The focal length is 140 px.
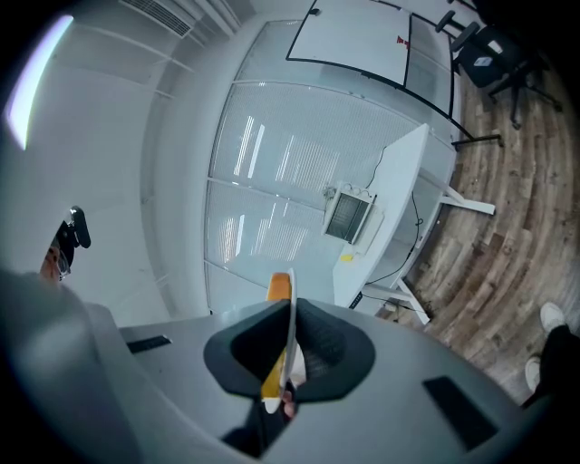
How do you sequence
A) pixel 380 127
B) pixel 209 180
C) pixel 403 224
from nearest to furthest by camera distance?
pixel 380 127 → pixel 403 224 → pixel 209 180

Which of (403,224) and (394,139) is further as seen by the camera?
(403,224)

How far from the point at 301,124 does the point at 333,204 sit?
0.799 m

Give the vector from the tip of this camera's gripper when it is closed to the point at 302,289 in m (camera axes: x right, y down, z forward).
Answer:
(0.134, 0.630, 1.430)

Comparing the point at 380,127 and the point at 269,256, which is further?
the point at 269,256

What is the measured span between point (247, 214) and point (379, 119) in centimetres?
155.8

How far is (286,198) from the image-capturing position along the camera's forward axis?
1.261m

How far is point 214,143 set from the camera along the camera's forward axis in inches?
48.41

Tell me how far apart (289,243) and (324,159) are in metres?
0.869

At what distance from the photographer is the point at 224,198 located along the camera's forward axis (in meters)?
1.403

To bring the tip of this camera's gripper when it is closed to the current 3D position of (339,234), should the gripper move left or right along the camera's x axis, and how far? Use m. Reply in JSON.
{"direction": "right", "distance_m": 0.389}

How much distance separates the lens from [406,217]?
3.458ft

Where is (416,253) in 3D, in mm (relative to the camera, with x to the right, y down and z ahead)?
(1265, 219, 1090)

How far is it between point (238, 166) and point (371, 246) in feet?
4.466

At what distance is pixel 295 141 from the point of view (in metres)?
1.088

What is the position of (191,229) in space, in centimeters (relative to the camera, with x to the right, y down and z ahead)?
(-136.3, -2.8, 162.4)

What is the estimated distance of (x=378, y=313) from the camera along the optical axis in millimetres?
1334

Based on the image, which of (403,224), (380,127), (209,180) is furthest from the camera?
(209,180)

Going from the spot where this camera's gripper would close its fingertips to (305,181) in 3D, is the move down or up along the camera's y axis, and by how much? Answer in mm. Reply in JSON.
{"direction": "up", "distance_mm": 504}

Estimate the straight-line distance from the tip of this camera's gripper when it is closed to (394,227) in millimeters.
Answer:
663

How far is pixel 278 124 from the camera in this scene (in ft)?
3.504

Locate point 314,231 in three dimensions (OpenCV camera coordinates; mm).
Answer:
(217, -2, 1300)

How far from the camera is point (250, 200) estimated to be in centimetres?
134.6

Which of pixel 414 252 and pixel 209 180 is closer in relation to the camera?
pixel 414 252

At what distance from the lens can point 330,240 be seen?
1.291 metres

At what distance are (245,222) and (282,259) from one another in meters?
0.572

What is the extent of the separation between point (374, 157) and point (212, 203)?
1739 millimetres
